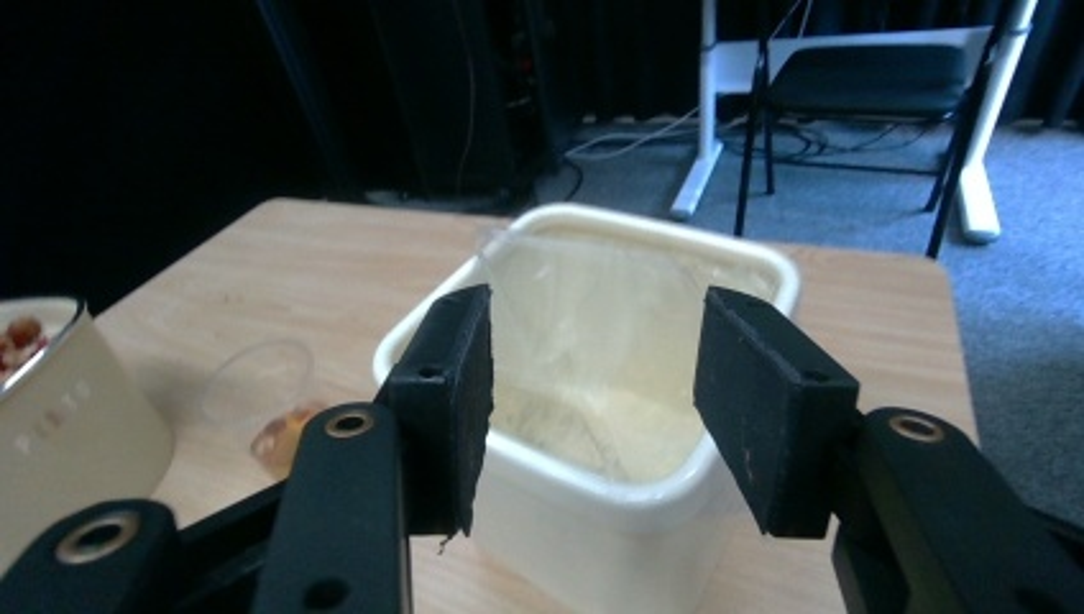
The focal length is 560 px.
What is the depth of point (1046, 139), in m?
1.713
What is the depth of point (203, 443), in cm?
43.3
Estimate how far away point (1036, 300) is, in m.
1.220
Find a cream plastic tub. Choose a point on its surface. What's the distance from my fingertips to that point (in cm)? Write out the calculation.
Where the fingertips would meet: pixel (585, 339), depth ≈ 11.2 cm
Cream plastic tub: pixel (645, 548), depth ≈ 20.5 cm
Ahead = object depth - fingertip depth = 20.5 - 11.2 = 9.3 cm
Right of the fingertips ≈ 3.0 cm
Down from the fingertips ≈ 8.3 cm
Distance = √(ahead² + right² + down²) = √(9.3² + 3.0² + 8.3²) = 12.8 cm
